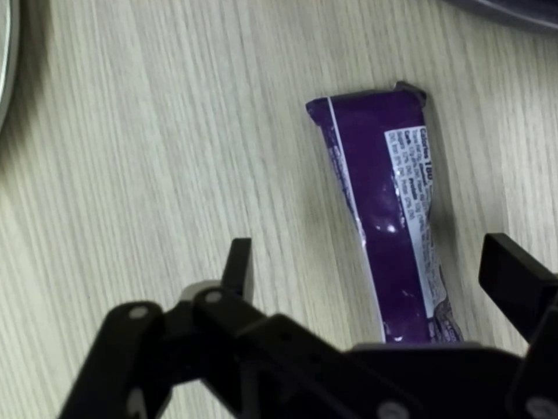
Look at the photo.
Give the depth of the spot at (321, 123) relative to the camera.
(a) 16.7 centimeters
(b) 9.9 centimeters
(a) 16.7 centimeters

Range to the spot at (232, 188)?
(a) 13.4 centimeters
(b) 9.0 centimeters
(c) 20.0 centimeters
(c) 20.0 centimeters

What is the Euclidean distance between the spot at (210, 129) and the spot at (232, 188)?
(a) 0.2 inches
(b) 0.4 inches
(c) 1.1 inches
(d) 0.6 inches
(c) 1.1 inches

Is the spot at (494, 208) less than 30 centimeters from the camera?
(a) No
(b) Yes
(b) Yes

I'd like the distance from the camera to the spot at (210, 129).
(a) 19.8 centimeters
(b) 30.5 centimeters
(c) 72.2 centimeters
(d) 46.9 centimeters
(a) 19.8 centimeters

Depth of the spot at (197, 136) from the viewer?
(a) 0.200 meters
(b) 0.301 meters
(a) 0.200 meters

